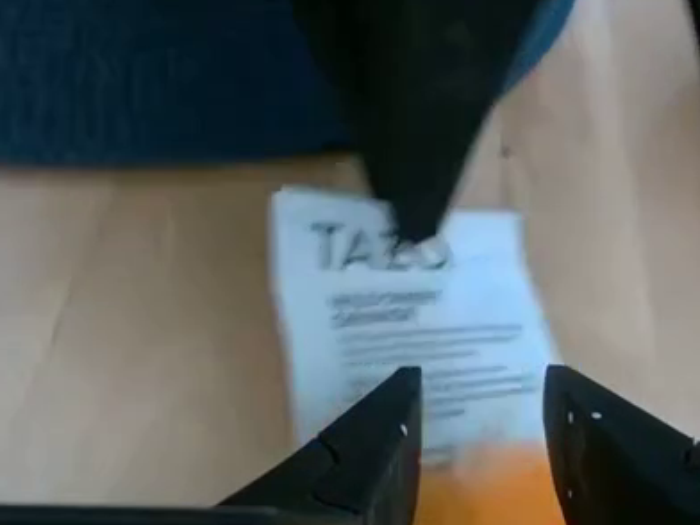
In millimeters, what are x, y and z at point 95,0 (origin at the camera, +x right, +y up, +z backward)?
(-62, 64, -152)

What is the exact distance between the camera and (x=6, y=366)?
10.9cm

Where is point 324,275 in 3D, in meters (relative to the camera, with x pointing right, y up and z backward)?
(-0.005, -0.003, -0.133)

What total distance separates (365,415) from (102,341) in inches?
2.39

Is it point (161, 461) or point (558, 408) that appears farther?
point (161, 461)

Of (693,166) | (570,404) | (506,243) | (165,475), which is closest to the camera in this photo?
(570,404)

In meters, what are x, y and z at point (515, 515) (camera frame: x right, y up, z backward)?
(0.035, -0.053, -0.116)

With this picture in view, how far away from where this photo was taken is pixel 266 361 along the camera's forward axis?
121mm

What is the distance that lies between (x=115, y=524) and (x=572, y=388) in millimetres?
70

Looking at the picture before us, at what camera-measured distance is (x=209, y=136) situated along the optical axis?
14.2cm

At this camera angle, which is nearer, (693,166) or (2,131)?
(2,131)

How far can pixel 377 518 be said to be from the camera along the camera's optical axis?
2.64 inches

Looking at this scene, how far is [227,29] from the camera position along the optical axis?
0.16 metres

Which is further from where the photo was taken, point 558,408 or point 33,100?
point 33,100

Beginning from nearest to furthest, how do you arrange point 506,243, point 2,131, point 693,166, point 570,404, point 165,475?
point 570,404
point 165,475
point 2,131
point 506,243
point 693,166

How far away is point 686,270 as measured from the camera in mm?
170

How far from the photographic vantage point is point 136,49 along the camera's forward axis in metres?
0.15

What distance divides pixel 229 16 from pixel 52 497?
12.3cm

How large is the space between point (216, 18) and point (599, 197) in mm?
122

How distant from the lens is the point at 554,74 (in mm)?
197

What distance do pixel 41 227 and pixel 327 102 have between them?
7.5 centimetres

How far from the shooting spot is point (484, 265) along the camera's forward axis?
0.483 feet
